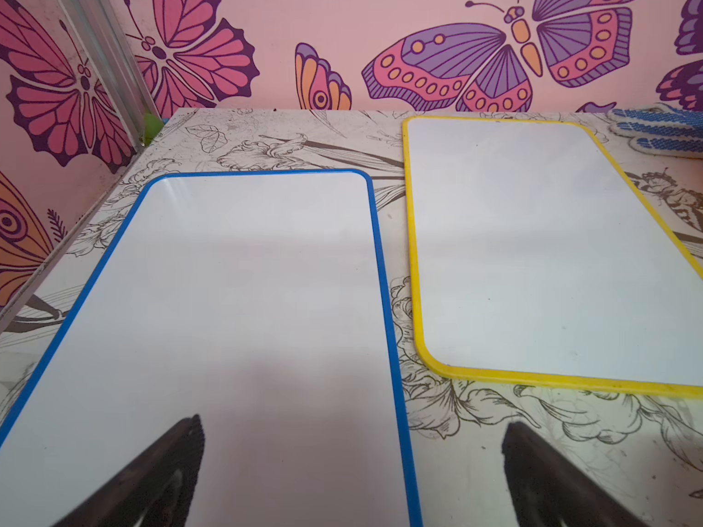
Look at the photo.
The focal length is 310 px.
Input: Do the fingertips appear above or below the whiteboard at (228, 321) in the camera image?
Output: The fingertips appear below the whiteboard at (228, 321) in the camera image.
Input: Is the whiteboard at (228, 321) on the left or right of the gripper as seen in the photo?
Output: To bring the tool in line with the whiteboard at (228, 321), nudge it left.
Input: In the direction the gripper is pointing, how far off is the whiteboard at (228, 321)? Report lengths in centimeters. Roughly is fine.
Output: Moving straight along its axis, the tool tip reaches the level of the whiteboard at (228, 321) after 10 cm.
